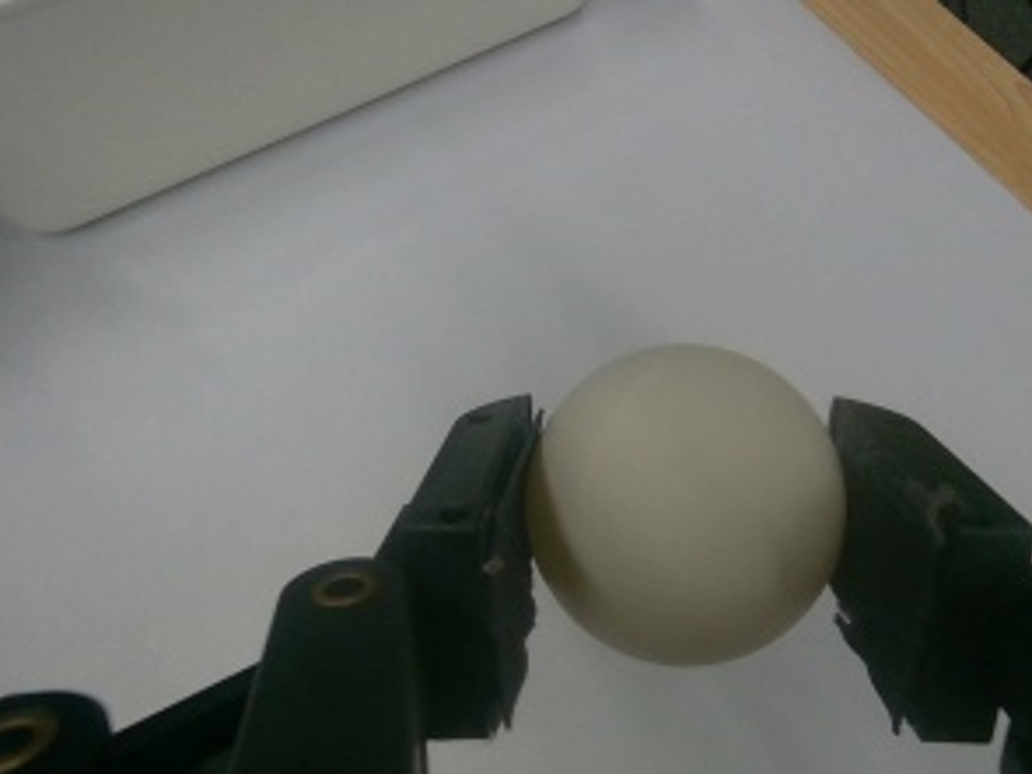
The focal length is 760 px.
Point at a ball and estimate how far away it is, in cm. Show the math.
Position in the image: (683, 471)
Endpoints: (685, 348), (685, 663)
Apparent size = 663 - 348 = 315 px
Actual size: about 3.8 cm
Distance from the camera = focal length * actual size / apparent size = 760 * 3.8 / 315 = 9.2 cm
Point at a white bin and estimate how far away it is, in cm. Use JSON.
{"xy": [78, 99], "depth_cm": 24.2}
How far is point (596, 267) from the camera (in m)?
0.311
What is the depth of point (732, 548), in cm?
8.4
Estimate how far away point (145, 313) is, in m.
0.280
